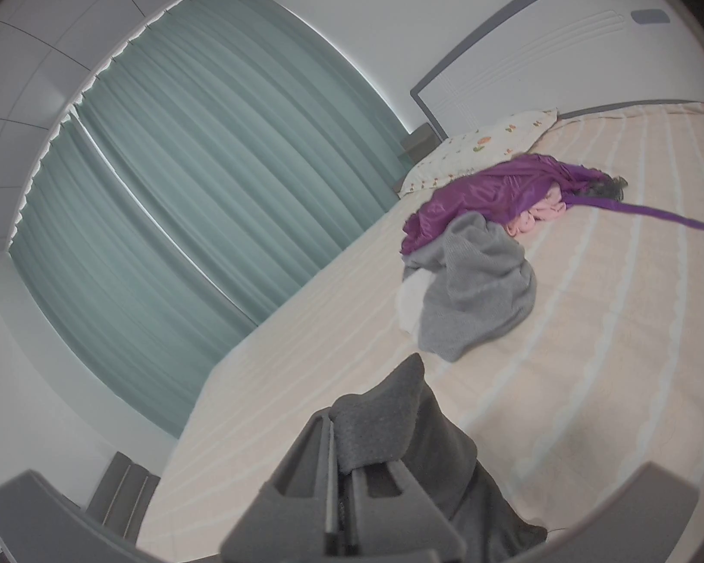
Query: In terms of distance from the camera, does the surface at 247,210 exceed the surface at 519,334? Answer yes or no.
Result: yes
Query: In terms of distance from the camera, does the surface at 327,324 exceed the surface at 360,376? Answer yes or no.
Result: yes
Query: In terms of distance from the camera, does the surface at 275,126 exceed the surface at 260,478? Answer yes or no.
Result: yes
Query: distance camera the surface at 298,240
Result: 1.403 m
Query: dist the surface at 298,240 to the surface at 275,126?
Result: 0.755 m
Query: Please determine how far apart the surface at 247,210 and the surface at 327,324 are.
Result: 1.061 m
